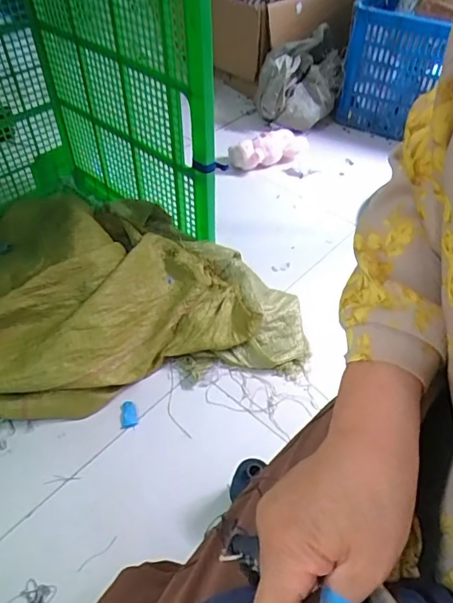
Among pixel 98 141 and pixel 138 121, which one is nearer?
pixel 138 121

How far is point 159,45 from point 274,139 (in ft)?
2.219

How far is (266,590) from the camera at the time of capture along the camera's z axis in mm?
232

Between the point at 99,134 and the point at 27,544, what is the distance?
90.6 cm

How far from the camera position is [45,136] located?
127.8cm

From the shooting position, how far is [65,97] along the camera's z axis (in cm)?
117.7

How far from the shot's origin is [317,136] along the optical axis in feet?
5.112

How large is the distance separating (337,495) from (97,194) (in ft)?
3.961

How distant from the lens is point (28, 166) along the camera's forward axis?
4.242 ft

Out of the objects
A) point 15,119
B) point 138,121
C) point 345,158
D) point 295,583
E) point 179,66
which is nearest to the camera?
point 295,583

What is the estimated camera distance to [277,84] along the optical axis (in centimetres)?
150.9

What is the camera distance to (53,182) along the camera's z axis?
138.3cm

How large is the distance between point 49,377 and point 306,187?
905mm

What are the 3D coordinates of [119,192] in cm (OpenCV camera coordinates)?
(-28.8, -29.3, 129.9)

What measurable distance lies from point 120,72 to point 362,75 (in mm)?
853

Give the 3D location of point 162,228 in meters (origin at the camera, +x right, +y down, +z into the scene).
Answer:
(-0.150, -0.171, 1.136)

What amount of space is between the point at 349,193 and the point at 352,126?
0.323 metres

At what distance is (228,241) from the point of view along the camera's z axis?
118.8 cm

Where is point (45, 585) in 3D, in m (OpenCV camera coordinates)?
(-0.268, 0.422, 0.717)

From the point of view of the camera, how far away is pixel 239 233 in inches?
48.25

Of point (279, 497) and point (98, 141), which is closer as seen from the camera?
point (279, 497)

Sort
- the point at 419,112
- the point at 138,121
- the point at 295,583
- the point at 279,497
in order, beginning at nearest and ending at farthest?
the point at 295,583 < the point at 279,497 < the point at 419,112 < the point at 138,121

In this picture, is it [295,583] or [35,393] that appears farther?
[35,393]
